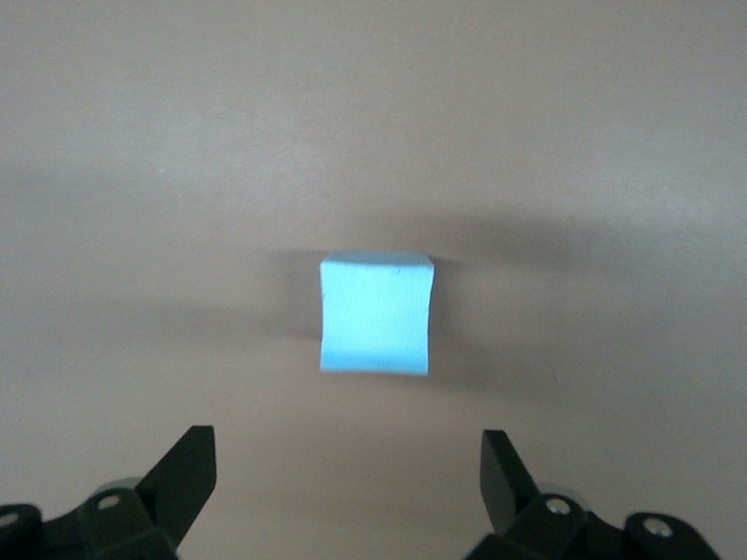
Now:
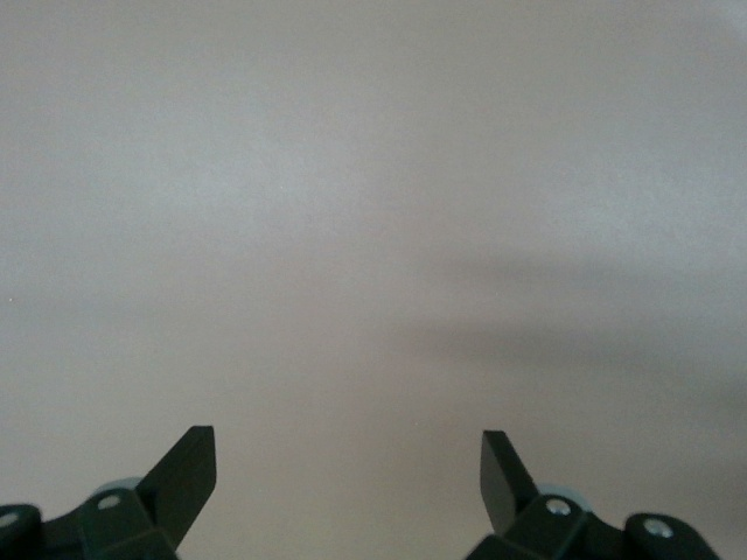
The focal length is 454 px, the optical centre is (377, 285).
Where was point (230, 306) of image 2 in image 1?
[71, 381]
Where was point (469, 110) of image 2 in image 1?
[534, 18]
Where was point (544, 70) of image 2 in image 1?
out of view
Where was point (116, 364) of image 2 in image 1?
out of view
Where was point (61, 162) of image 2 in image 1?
out of view
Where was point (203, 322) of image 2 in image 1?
[23, 408]
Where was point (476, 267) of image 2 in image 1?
[529, 329]
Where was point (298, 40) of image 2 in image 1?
out of view
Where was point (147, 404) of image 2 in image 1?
out of view
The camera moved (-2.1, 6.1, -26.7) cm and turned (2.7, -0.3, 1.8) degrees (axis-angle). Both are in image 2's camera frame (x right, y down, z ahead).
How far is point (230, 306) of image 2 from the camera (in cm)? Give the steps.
In image 1: (71, 381)
Lens distortion: small
Corrected for the turn = (71, 381) rotated by (-2.7, 0.3, -1.8) degrees = (74, 413)
Disparity in x = 74 - 230 = -156 px
Pixels from centre = 74 - 377 = -303 px
Depth = (focal length * move right - pixels from centre * move ahead) / disparity = (454 * (-2.1) - (-303) * (-26.7)) / (-156) = (-953.4 - 8090.1) / (-156) = -9043.5 / (-156) = 58.0 cm
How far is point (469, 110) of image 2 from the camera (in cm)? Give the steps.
In image 1: (534, 18)
Lens distortion: small
Corrected for the turn = (534, 18) rotated by (-2.7, 0.3, -1.8) degrees = (525, 41)
Disparity in y = 41 - 110 = -69 px
Pixels from centre = 41 - 285 = -244 px
Depth = (focal length * move down - pixels from centre * move ahead) / disparity = (454 * 6.1 - (-244) * (-26.7)) / (-69) = (2769.4 - 6514.8) / (-69) = -3745.4 / (-69) = 54.3 cm
